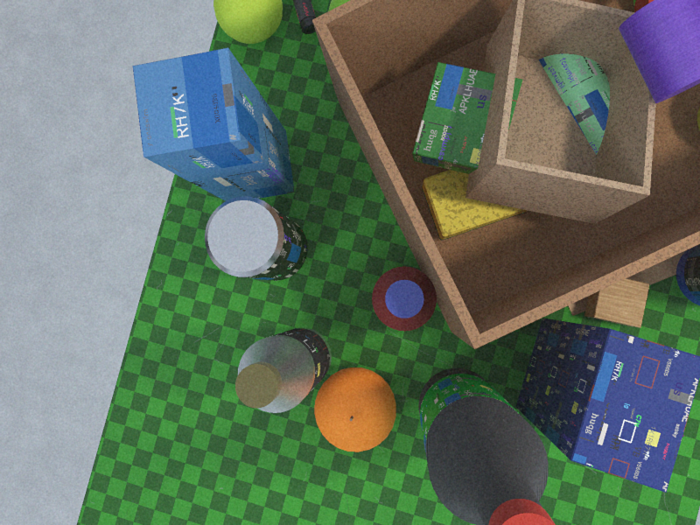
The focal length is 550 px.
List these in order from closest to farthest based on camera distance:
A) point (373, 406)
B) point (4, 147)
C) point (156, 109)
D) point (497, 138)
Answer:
point (156, 109)
point (497, 138)
point (373, 406)
point (4, 147)

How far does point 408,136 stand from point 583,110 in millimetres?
163

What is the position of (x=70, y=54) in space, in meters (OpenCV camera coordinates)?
(-0.780, -0.580, 1.528)

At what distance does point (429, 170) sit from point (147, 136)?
0.28 meters

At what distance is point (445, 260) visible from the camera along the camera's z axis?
1.777ft

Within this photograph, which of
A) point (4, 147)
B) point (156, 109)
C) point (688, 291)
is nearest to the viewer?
point (156, 109)

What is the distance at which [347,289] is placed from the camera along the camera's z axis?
553 millimetres

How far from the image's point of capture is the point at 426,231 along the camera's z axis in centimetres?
37.9

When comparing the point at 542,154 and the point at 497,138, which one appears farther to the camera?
the point at 542,154

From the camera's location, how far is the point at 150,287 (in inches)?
22.54

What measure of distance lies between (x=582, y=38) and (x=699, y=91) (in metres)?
0.15

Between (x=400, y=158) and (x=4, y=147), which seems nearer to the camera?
(x=400, y=158)

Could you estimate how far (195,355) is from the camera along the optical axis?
0.56 meters

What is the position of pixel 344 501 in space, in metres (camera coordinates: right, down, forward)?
(-0.006, 0.236, 0.541)

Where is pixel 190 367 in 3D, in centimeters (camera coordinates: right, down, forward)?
(-16.4, 10.8, 56.4)

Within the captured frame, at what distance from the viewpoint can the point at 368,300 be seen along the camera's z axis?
0.55m

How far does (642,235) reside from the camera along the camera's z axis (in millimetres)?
505

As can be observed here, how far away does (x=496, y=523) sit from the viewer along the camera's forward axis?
245 millimetres

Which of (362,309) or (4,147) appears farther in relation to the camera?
(4,147)

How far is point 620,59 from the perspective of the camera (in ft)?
1.57

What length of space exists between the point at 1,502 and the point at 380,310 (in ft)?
4.99

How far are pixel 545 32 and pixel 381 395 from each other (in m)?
0.34

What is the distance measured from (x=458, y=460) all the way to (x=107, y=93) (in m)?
1.51
